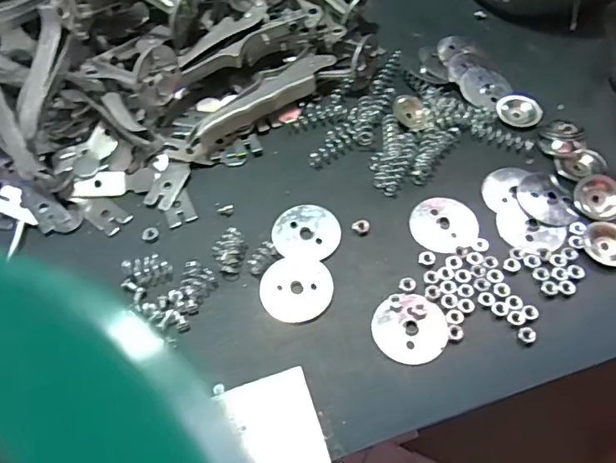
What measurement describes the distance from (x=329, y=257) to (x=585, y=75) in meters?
0.277

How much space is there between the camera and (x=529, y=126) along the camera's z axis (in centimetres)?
39.0

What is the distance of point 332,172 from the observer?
1.248 ft

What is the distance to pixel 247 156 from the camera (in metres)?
0.390

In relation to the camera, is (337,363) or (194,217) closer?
(337,363)

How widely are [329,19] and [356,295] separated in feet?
0.852

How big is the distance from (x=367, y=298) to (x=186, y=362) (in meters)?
0.123

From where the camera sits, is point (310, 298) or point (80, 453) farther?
point (310, 298)

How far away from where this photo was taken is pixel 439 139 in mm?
384

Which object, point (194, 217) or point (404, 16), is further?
point (404, 16)

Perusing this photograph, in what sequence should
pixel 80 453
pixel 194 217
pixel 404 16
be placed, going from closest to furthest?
pixel 80 453, pixel 194 217, pixel 404 16

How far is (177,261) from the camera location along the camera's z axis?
339 millimetres

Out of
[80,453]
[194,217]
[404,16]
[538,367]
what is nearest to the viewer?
[80,453]

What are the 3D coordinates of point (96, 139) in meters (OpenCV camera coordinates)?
(-0.170, -0.074, 0.392)

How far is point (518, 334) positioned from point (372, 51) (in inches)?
10.14

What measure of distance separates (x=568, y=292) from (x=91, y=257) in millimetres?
325

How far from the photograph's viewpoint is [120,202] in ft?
1.213

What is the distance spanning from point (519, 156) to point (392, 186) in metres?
0.106

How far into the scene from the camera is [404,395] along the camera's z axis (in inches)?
11.55

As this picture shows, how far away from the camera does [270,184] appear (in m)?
0.377

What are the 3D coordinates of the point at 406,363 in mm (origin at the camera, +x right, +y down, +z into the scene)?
(61, 81, 300)

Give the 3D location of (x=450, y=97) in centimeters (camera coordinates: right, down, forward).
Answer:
(11.7, -10.9, 39.8)

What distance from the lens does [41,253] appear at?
0.348 m
